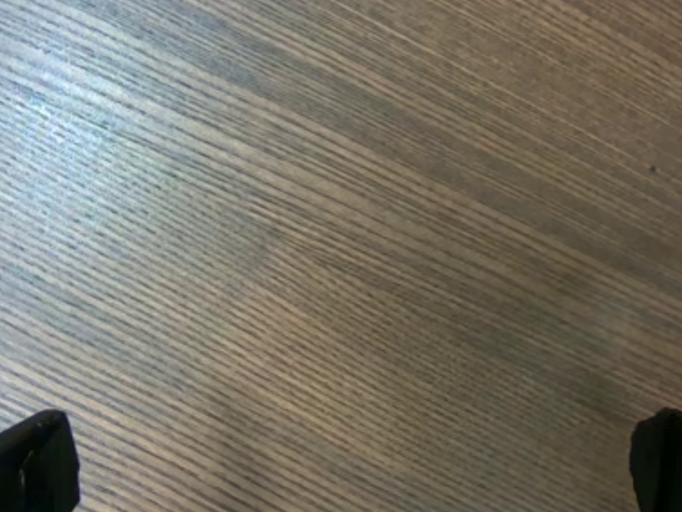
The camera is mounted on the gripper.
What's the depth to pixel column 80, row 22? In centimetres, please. 16.2 centimetres
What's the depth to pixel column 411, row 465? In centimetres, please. 17.1 centimetres
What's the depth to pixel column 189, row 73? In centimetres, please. 16.5 centimetres
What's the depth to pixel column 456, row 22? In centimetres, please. 17.3 centimetres
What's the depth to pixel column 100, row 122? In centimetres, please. 16.2 centimetres
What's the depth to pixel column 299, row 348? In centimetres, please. 16.8 centimetres
